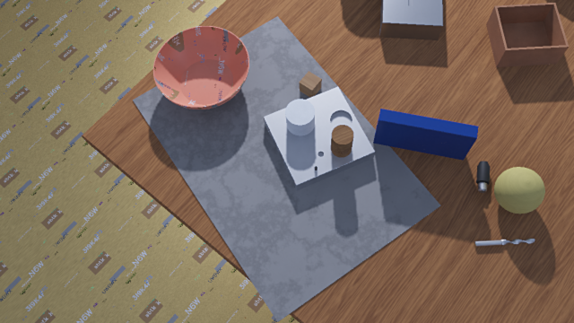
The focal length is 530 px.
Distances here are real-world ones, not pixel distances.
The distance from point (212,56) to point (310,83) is 18.2 cm.
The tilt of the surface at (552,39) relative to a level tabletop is 88 degrees.
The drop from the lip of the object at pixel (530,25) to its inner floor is 4.4 cm.
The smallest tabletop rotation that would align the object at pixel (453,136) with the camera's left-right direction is 13 degrees.
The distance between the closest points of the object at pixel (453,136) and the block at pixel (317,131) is 1.1 cm.
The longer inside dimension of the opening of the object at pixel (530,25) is 9.2 cm.
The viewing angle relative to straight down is 24 degrees.
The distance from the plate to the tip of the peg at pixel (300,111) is 3.5 cm.
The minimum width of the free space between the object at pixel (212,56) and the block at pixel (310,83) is 8.3 cm.
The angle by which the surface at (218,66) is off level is 1 degree.
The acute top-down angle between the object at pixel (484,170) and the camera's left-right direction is 79 degrees.
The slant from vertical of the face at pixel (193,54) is 42 degrees.
